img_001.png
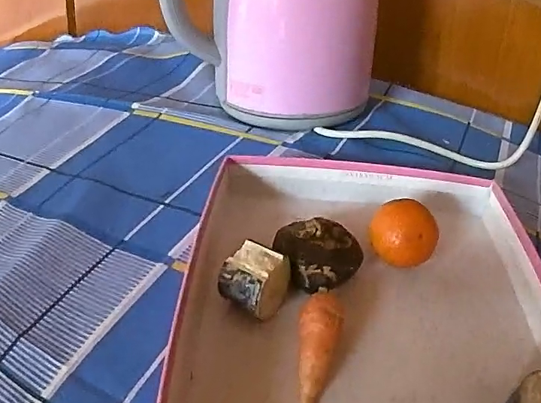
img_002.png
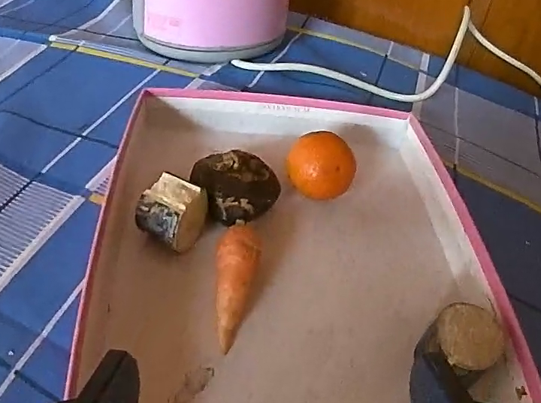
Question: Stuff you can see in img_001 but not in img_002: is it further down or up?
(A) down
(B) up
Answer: B

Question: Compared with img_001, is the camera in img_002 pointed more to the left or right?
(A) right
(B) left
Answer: A

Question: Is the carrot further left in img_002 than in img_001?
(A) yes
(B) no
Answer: A

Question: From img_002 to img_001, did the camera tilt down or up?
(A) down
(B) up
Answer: B

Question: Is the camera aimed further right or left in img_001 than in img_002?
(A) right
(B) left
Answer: B

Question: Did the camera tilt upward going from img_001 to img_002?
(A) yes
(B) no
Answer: B

